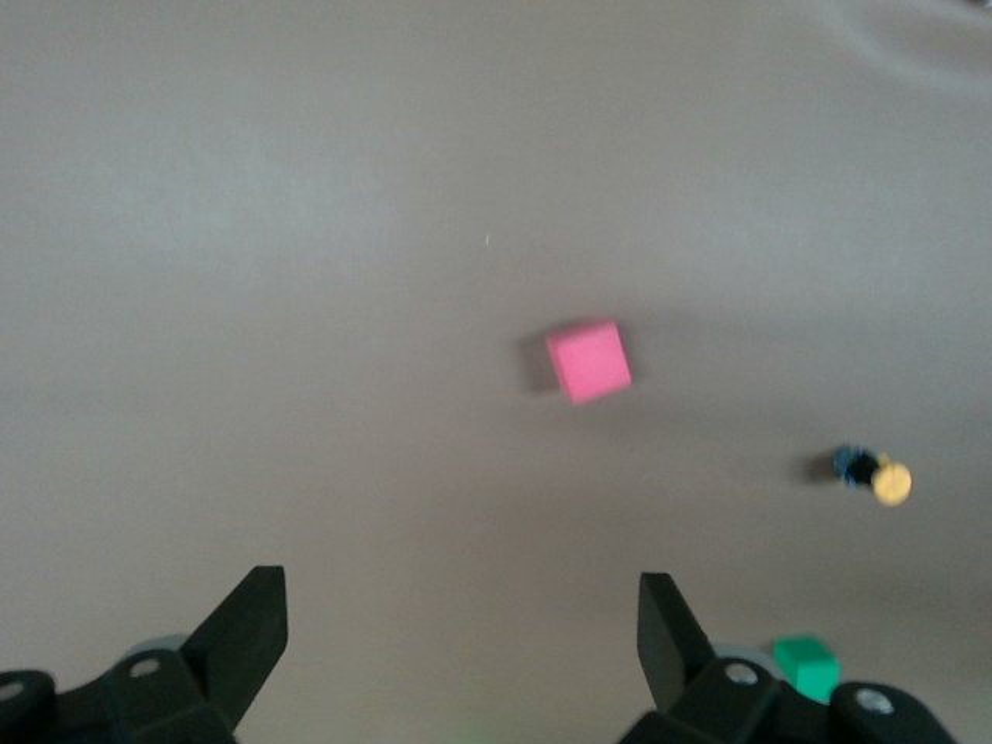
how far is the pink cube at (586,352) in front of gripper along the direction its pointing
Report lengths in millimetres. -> 405 millimetres.
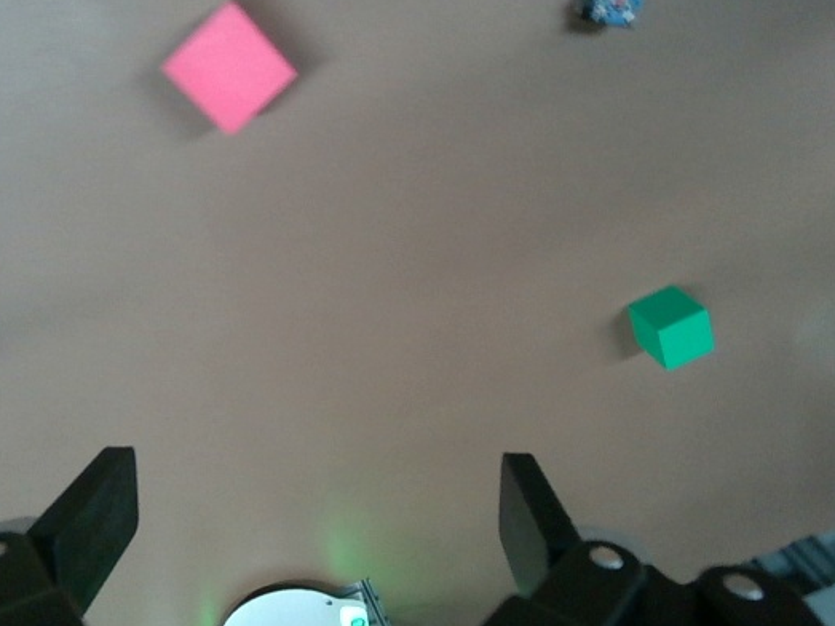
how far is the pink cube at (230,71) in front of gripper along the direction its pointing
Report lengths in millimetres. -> 243 millimetres.
